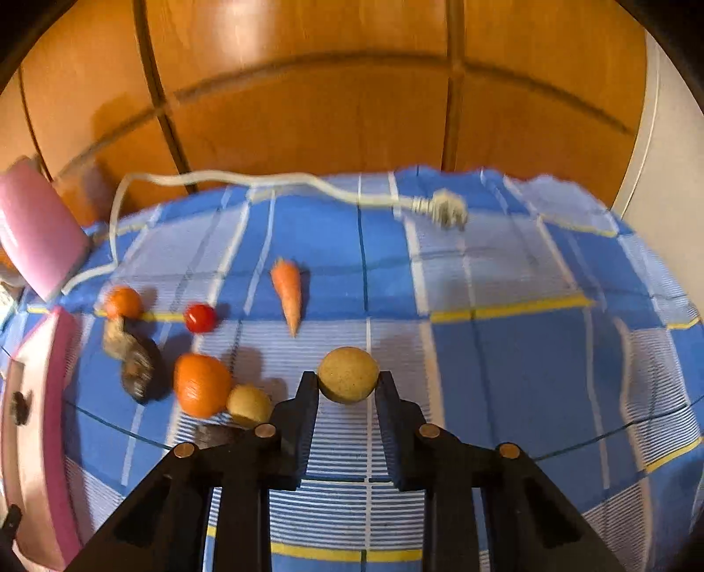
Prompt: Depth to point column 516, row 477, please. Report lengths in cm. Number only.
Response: 5.2

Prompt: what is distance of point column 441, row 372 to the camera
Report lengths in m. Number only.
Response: 0.162

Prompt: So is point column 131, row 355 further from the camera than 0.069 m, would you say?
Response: Yes.

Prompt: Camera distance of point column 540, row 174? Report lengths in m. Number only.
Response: 0.303

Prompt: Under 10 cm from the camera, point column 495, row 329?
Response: No.

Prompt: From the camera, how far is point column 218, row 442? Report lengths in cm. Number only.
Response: 11.5

